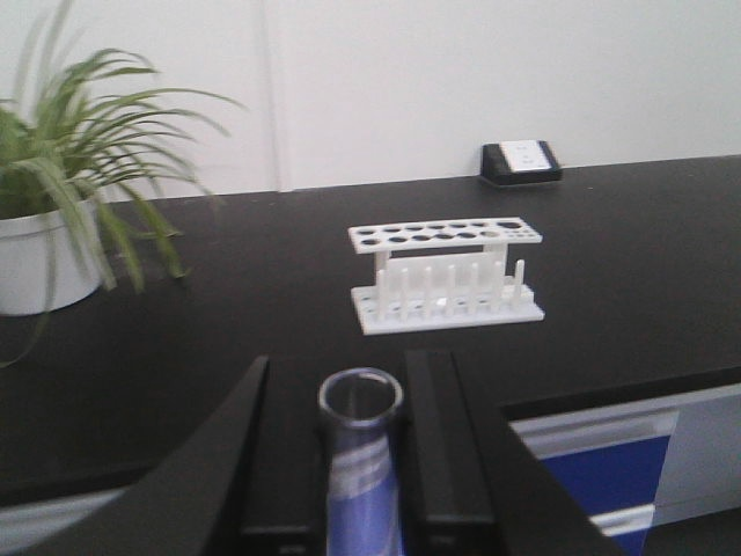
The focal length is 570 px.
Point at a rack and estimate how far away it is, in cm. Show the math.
Pixel: (446, 276)
Endpoints: (443, 220), (451, 327)
Size in pixels = sqrt((451 - 443)^2 + (327 - 220)^2) = 107 px
Physical size: about 13.7 cm
Distance = focal length * physical size / size in pixels = 570 * 13.7 / 107 = 73.0 cm
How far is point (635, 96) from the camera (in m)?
1.294
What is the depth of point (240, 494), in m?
0.078
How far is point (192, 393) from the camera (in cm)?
55.5
